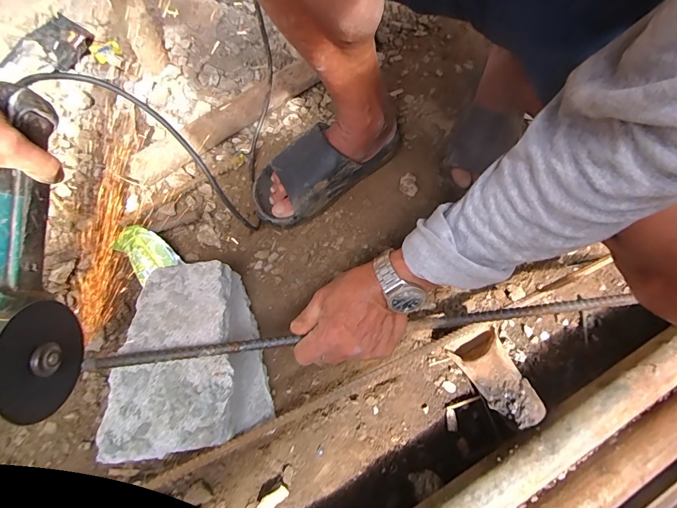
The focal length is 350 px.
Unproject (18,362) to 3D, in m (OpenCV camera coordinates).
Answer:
(-0.254, 0.086, 0.276)

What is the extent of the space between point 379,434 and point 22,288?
15.30 inches

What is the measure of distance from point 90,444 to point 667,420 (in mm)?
653

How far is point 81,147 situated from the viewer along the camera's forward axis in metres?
0.584

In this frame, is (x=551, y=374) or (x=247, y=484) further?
(x=551, y=374)

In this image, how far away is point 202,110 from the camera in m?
0.605

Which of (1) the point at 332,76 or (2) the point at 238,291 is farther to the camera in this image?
(2) the point at 238,291

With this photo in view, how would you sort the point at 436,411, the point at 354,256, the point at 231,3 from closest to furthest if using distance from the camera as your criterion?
the point at 436,411, the point at 354,256, the point at 231,3

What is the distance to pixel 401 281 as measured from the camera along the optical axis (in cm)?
32.5

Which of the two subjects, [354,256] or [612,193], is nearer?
[612,193]

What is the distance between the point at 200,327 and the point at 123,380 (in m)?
0.086

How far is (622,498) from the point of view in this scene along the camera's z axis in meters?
0.345

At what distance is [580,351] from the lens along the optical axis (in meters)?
0.466

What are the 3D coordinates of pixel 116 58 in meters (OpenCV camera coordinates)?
(-0.417, -0.367, 0.653)

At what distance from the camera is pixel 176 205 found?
536mm

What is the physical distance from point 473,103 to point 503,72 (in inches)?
2.22

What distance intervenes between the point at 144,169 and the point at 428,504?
555mm

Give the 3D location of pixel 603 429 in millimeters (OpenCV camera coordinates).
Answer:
(280, 186, 368)

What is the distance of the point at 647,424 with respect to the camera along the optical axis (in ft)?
1.225

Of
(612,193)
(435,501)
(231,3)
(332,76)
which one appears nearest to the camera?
(612,193)

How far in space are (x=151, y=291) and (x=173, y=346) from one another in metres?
0.073

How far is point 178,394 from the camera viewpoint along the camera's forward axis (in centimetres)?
34.5

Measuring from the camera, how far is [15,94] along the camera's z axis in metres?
0.310
